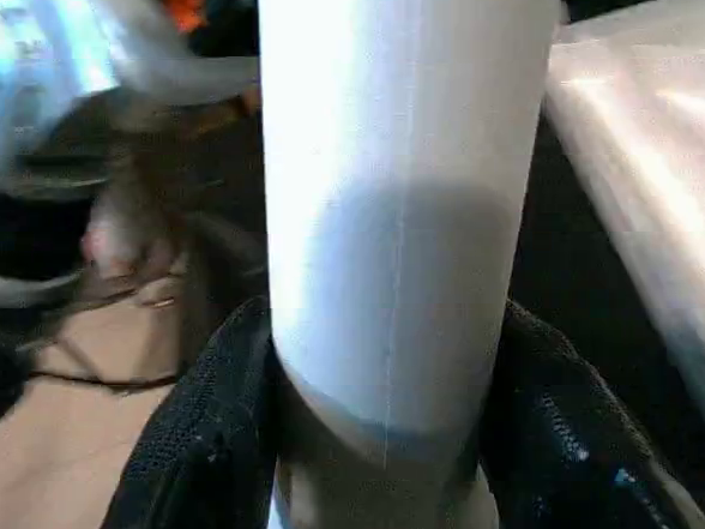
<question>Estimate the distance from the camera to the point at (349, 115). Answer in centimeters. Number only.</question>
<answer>6.2</answer>
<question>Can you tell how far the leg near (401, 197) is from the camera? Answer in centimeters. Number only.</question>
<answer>6.4</answer>
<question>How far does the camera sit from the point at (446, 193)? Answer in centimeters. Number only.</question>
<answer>6.4</answer>
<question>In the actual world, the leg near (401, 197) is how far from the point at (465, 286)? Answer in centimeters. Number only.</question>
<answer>1.7</answer>
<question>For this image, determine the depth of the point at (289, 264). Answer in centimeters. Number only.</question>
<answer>7.4</answer>
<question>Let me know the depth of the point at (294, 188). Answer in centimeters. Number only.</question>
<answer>6.9</answer>
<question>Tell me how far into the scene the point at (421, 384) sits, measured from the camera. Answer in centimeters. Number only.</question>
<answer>7.4</answer>
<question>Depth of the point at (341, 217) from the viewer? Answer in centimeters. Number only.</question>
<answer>6.7</answer>
